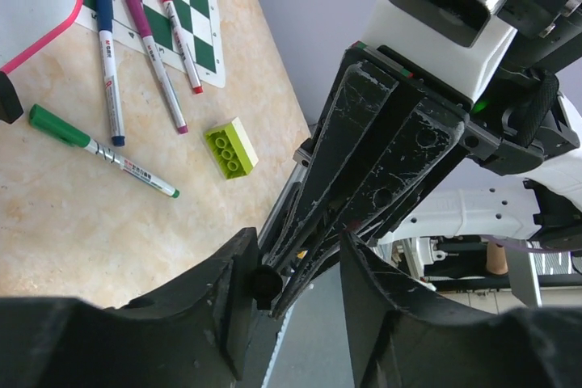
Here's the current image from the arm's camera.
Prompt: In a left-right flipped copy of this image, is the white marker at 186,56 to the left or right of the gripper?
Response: Right.

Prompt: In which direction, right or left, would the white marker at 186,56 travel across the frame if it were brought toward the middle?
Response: Right.

